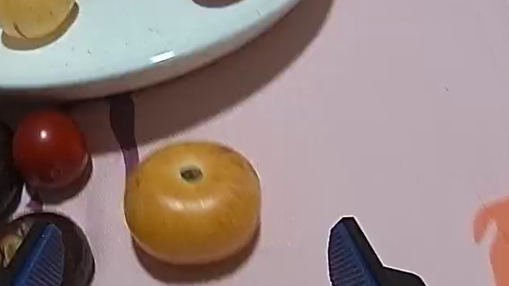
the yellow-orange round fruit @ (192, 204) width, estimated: 4 cm
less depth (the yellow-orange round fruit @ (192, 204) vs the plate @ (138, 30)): the yellow-orange round fruit
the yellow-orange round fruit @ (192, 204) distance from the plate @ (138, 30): 11 cm
